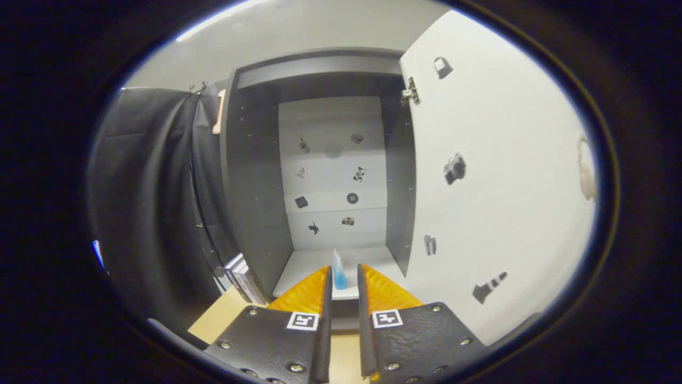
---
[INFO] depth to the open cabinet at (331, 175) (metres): 0.568
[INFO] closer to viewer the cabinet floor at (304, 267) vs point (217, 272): cabinet floor at (304, 267)
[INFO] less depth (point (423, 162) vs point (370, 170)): point (423, 162)
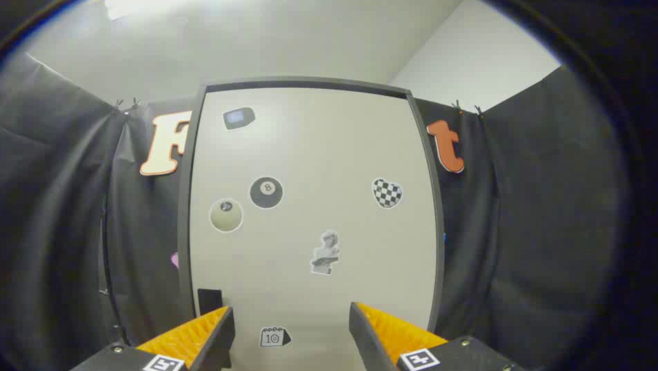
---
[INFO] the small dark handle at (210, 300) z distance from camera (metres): 0.220
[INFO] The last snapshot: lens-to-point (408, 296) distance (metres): 0.282
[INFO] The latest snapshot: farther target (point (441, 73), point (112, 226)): point (441, 73)
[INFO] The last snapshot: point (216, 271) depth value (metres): 0.240
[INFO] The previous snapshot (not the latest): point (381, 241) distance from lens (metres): 0.622
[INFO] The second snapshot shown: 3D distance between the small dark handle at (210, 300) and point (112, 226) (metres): 0.745
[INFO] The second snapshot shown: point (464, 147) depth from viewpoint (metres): 0.952
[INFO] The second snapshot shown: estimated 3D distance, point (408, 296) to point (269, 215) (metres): 0.241
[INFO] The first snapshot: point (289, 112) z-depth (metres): 0.502
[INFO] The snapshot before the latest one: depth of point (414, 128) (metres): 0.279
